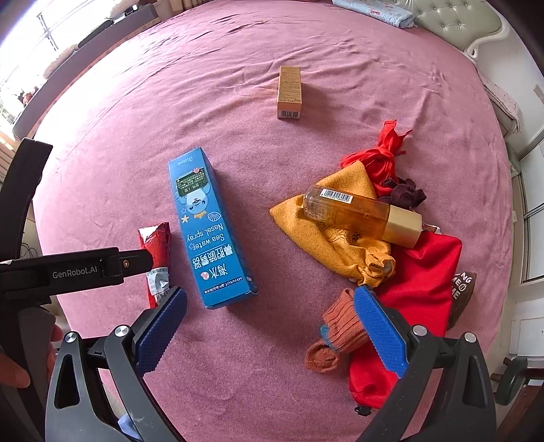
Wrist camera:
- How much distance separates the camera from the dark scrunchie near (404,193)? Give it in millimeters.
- I'd estimate 193 millimeters.
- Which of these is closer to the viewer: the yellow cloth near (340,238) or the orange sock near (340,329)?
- The orange sock, by the look of it.
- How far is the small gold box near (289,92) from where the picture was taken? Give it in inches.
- Maybe 10.6 inches.
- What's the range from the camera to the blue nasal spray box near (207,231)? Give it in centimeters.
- I'd estimate 19.2 centimeters.
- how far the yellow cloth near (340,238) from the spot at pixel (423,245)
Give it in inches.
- It comes to 3.4 inches.
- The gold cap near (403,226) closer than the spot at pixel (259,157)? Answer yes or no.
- yes
